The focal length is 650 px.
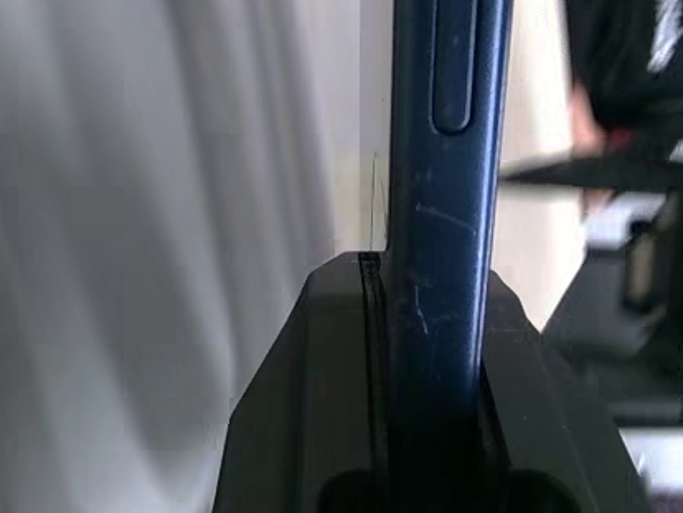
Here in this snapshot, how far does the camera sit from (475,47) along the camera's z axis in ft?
0.19

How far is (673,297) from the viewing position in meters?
0.21

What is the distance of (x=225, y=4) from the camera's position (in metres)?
0.13

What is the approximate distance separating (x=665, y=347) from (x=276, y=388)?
0.18 meters

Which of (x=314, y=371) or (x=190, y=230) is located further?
(x=190, y=230)

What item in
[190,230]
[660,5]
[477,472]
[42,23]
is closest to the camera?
[477,472]

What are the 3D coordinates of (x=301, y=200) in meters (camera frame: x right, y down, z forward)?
(-0.009, -0.013, 0.153)

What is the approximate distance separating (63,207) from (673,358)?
19.0cm

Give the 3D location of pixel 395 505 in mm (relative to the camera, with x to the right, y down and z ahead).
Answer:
(5, 24, 65)

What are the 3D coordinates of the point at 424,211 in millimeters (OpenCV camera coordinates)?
(8, -4, 60)

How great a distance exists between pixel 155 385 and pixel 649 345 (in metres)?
0.17

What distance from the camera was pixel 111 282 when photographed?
10.7cm

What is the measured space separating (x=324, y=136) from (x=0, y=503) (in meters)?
0.10

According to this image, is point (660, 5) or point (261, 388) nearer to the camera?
point (261, 388)

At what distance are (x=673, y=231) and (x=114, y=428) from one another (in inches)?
6.87

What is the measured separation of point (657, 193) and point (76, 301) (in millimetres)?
174

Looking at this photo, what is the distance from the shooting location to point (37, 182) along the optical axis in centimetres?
9.3

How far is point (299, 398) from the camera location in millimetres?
67

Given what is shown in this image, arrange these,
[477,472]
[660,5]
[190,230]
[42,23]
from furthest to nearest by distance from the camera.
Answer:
[660,5] → [190,230] → [42,23] → [477,472]

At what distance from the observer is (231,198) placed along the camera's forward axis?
133 mm

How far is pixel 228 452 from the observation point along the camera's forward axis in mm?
62

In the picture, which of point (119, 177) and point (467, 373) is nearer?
point (467, 373)

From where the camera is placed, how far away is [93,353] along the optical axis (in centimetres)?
10.3
